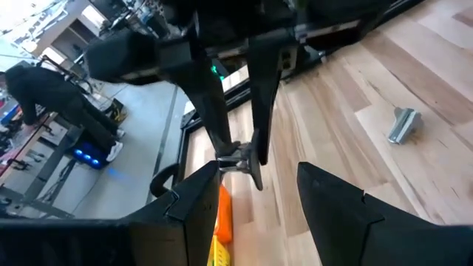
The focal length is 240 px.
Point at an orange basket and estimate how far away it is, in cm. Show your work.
Position in the image: (222, 231)
Edge pixels: (222, 185), (222, 243)
Size in the image = 243 − 185 = 58 px
True size ≈ 10.1 cm
Distance = focal length × true size ÷ size in the image = 240 × 10.1 ÷ 58 = 41.8 cm
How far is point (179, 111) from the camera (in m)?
3.012
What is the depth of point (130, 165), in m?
2.859
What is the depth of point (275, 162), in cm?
46.4
